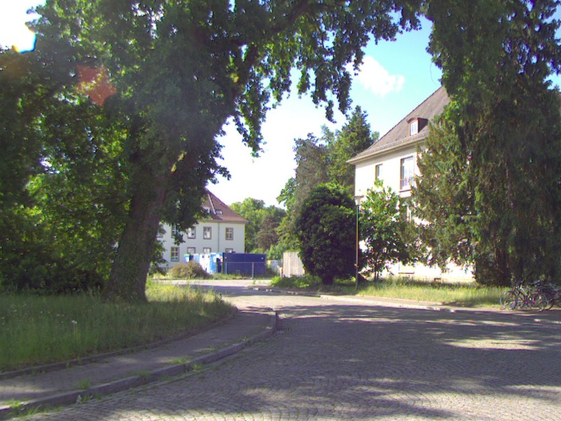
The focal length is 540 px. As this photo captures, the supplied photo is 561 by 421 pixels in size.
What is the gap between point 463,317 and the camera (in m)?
15.0

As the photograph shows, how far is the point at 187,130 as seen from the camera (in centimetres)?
1102

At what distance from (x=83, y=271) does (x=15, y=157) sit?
8364 mm

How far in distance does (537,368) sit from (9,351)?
7779 mm

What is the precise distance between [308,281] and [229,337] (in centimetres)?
2498

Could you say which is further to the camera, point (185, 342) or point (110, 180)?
point (110, 180)

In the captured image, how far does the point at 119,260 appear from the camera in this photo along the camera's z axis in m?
16.8

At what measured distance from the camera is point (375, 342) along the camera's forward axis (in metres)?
10.3

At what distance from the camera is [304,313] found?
16957mm

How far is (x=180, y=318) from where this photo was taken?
12900mm

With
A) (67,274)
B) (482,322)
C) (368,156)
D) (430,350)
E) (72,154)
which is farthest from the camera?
(368,156)

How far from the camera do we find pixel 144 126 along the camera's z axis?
10.8 m

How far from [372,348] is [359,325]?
150 inches

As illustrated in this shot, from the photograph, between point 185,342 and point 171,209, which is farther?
point 171,209

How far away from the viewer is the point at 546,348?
9.55m

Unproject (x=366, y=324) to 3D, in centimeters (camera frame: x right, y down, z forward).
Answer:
(220, 280, 1359)

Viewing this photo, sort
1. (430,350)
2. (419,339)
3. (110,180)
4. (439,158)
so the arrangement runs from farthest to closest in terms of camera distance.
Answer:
1. (439,158)
2. (110,180)
3. (419,339)
4. (430,350)

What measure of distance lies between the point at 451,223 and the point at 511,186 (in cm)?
377

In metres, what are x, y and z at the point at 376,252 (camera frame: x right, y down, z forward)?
(6.80, 2.91, 37.98)

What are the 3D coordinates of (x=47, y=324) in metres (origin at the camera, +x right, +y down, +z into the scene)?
(-4.23, 1.99, 9.82)

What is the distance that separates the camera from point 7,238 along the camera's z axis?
21.4 m

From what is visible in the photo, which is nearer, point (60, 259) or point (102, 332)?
point (102, 332)

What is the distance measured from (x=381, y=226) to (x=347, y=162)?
1017 inches
